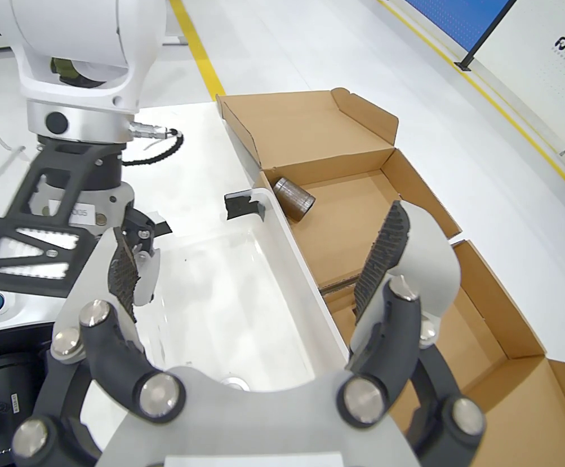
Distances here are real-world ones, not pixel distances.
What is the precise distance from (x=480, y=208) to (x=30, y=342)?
6.845 ft

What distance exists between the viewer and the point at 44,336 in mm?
593

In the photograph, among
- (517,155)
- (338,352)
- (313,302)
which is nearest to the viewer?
(338,352)

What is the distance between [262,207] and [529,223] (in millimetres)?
2008

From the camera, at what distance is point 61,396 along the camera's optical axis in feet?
0.22

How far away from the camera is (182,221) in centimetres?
44.1

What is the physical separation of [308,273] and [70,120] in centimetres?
28.2

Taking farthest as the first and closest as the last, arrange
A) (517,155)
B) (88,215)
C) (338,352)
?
1. (517,155)
2. (338,352)
3. (88,215)

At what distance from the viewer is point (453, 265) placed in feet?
0.28

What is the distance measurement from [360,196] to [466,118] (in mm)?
2144

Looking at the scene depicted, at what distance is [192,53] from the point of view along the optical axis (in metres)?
1.68

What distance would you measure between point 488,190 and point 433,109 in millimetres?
747

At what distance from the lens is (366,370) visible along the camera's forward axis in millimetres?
69

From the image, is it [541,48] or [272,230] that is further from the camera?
[541,48]

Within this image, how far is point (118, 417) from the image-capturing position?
1.011 ft

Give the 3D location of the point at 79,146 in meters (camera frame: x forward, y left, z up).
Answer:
(0.172, 0.142, 0.059)

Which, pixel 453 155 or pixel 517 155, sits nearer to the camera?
pixel 453 155

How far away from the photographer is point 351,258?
487 millimetres

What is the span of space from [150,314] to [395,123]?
563 mm

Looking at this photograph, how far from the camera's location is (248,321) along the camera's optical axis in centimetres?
39.6

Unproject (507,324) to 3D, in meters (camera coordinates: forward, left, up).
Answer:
(0.462, -0.374, -0.153)

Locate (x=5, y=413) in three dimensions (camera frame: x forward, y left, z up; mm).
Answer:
(532, 605, -400)

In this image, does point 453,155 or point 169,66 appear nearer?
point 169,66
